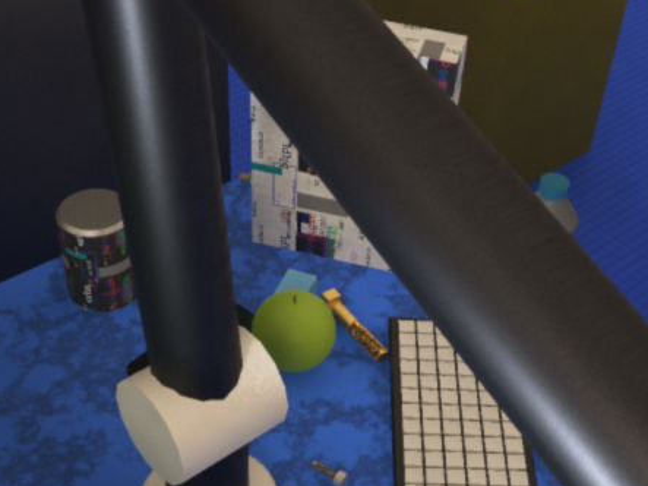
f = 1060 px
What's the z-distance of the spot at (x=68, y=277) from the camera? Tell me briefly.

Close to 108.7 centimetres.

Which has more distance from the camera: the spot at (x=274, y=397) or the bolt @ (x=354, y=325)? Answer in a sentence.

I think the bolt @ (x=354, y=325).

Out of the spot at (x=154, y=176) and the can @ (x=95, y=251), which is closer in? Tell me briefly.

the spot at (x=154, y=176)

